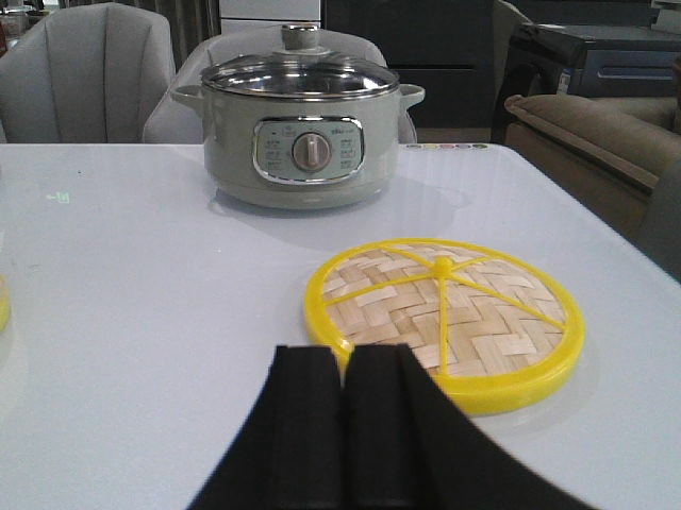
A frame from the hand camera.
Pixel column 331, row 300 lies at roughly 16.3 inches from the camera.
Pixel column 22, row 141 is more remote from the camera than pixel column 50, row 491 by 43.6 inches.
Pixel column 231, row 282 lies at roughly 18.8 inches from the camera.
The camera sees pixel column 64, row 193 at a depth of 25.5 inches.
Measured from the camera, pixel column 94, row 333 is 16.0 inches away.
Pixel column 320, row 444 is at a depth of 3.4 inches.
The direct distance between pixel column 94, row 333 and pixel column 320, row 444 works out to 14.7 inches.
